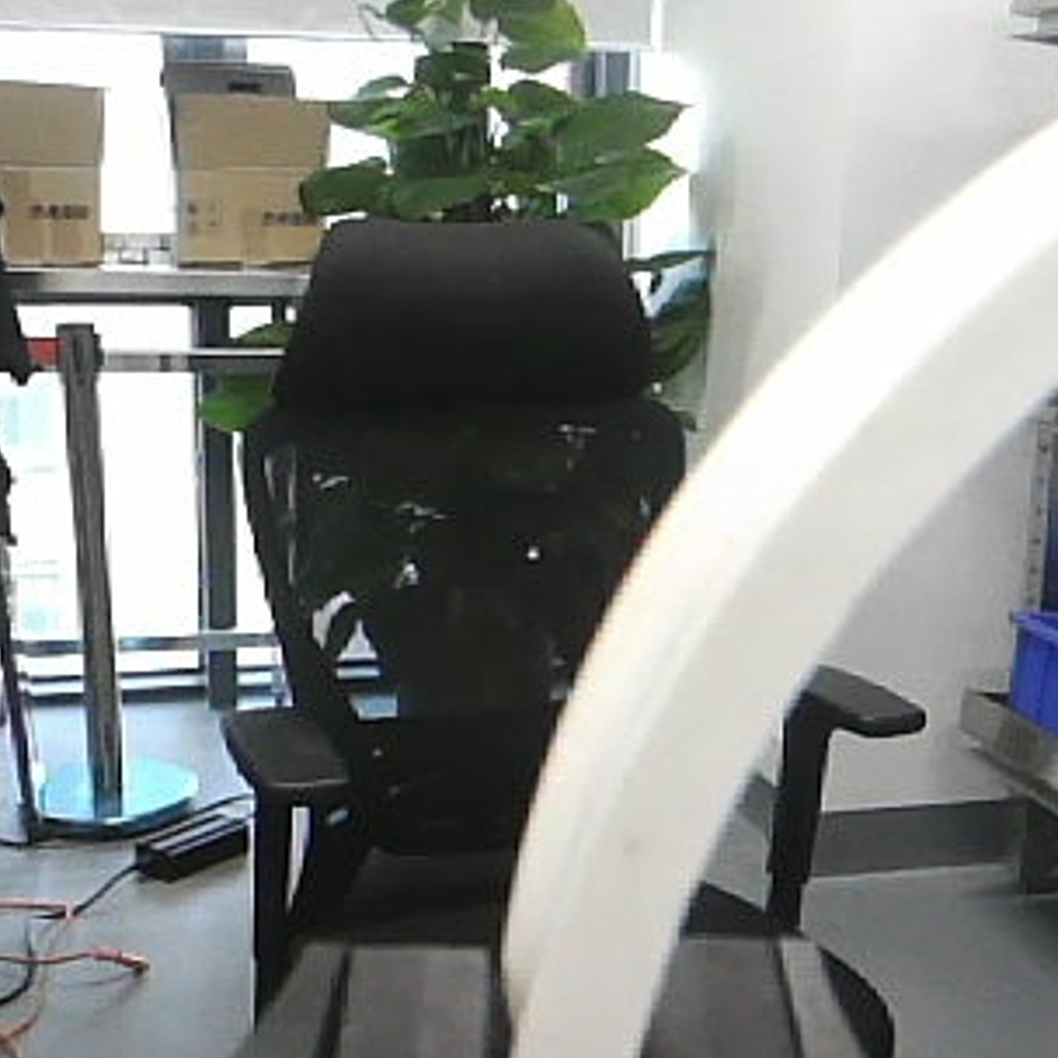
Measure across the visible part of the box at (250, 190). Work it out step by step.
Physical size ≈ 26.4 cm
Edges: (250, 95), (250, 262)
Apparent size = 262 − 95 = 167 px
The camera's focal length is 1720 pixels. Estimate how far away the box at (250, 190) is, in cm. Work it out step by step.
Depth = focal length × physical size / apparent size = 1720 × 26.4 / 167 = 271.9 cm
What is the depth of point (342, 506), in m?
1.695
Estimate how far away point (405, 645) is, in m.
1.715
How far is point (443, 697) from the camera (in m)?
1.730
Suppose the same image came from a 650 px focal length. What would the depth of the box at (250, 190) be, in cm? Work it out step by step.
Depth = focal length × physical size / apparent size = 650 × 26.4 / 167 = 102.8 cm
